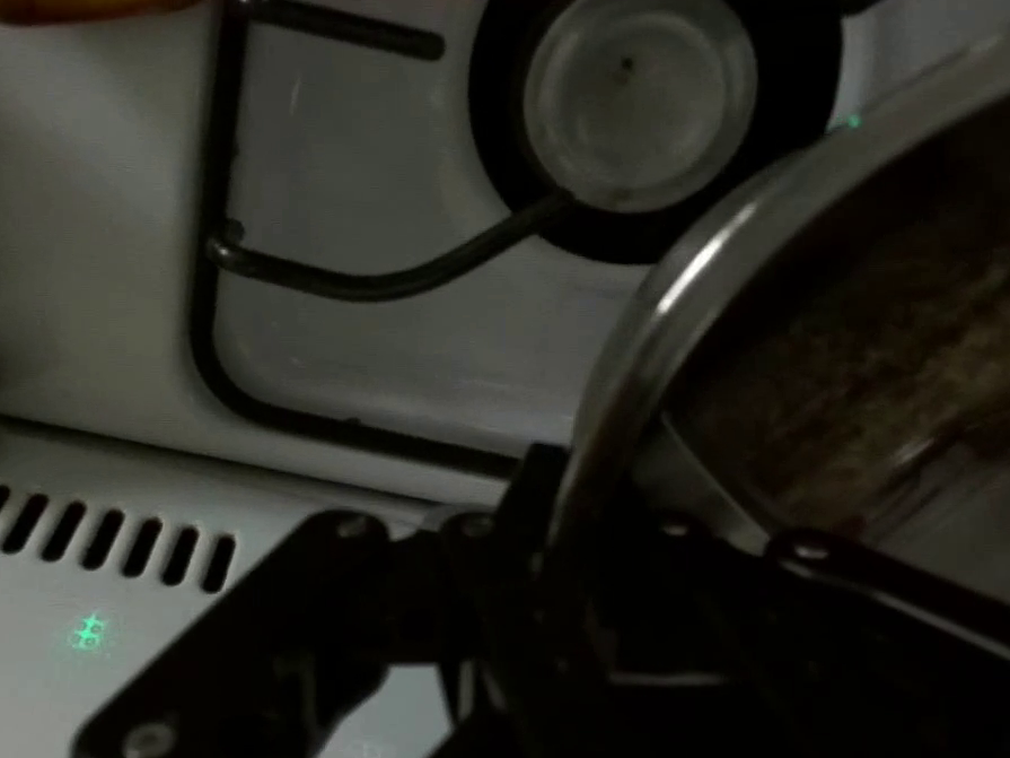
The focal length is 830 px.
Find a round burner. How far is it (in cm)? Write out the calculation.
Position in the image: (640, 92)
Edge pixels: (524, 102), (754, 102)
Span in the image = 754 - 524 = 230 px
Physical span ≈ 6.2 cm
Distance from the camera = focal length · physical span / span in the image = 830 · 6.2 / 230 = 22.4 cm
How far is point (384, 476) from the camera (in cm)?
25.4
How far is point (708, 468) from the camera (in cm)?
15.5
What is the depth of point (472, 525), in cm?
13.1
